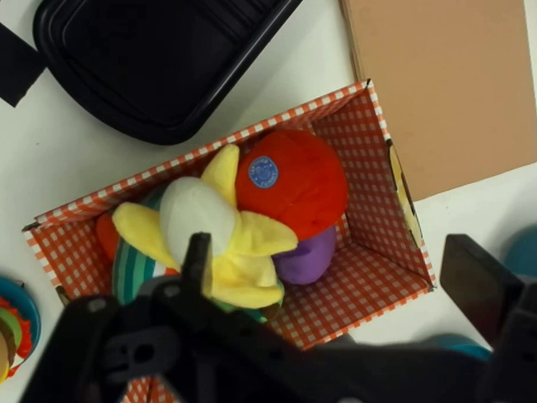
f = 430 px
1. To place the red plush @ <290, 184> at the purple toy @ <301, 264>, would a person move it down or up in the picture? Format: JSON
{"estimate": "down"}
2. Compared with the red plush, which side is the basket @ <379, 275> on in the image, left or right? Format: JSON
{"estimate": "right"}
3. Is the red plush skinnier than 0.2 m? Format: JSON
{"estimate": true}
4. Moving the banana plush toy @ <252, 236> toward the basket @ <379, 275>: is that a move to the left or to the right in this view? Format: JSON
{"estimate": "right"}
